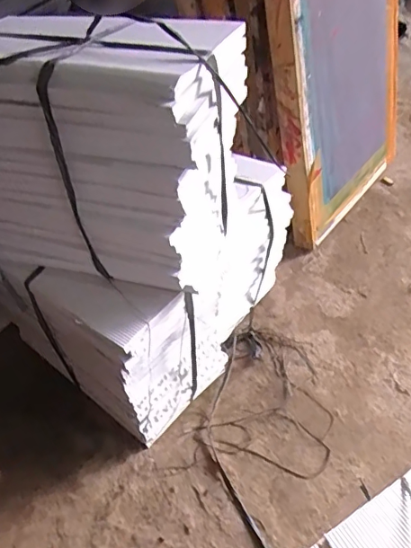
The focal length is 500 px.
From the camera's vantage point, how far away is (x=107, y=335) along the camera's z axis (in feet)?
1.658

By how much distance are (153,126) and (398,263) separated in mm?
598

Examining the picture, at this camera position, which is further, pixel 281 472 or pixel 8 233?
pixel 281 472

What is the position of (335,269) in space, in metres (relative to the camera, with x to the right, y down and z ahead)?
(0.223, -0.007, 0.858)

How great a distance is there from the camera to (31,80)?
424 mm

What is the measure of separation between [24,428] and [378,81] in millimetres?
839

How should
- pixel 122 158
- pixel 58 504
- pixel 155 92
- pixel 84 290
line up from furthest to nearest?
pixel 58 504
pixel 84 290
pixel 122 158
pixel 155 92

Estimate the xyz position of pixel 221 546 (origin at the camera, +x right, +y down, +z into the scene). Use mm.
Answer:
(18, 304, 559)

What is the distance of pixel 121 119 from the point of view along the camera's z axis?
42.7 centimetres

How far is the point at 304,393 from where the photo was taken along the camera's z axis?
2.235ft

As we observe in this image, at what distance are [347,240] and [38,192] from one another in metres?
0.599

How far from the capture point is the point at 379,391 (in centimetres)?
68.2

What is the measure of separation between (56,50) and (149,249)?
7.74 inches

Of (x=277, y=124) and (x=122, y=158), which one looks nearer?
(x=122, y=158)

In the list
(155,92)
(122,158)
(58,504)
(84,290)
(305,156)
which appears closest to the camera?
(155,92)

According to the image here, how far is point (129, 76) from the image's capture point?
1.328 ft

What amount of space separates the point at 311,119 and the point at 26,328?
0.547 metres

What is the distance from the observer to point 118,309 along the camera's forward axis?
52.2cm

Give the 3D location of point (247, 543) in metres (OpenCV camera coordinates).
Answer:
(0.047, 0.301, 0.558)

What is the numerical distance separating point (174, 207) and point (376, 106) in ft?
2.182

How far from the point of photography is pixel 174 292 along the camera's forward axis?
52.7 cm

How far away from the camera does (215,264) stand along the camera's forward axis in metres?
0.603

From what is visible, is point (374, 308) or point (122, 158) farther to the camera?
point (374, 308)
